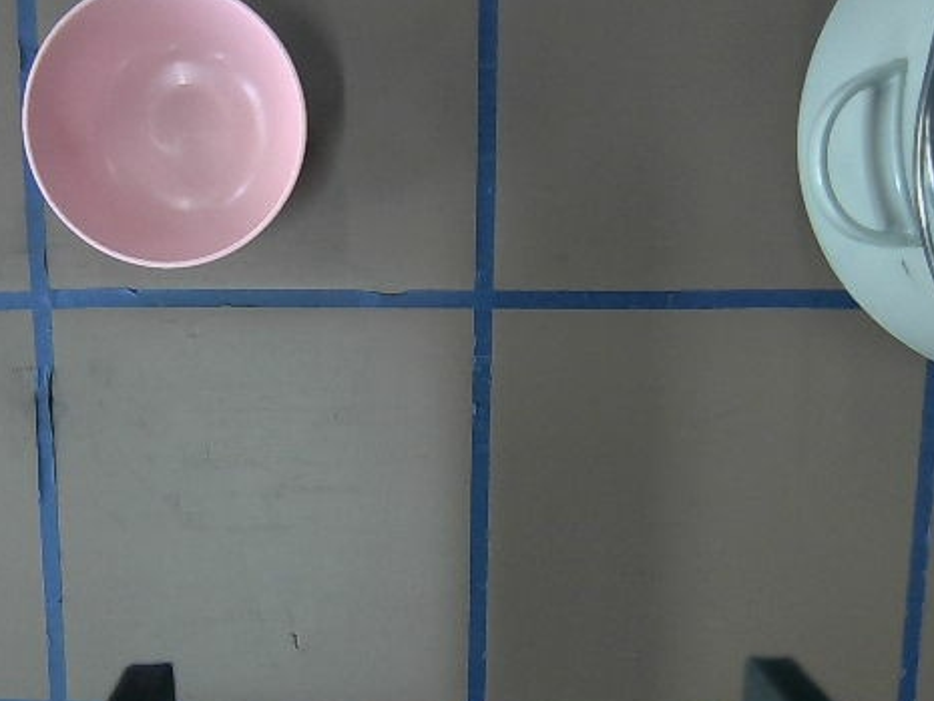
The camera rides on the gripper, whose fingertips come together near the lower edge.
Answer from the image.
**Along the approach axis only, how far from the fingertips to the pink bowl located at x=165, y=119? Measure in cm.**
approximately 34 centimeters

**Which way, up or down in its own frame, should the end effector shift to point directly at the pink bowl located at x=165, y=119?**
up

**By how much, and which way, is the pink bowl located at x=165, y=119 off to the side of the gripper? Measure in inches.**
5 inches left

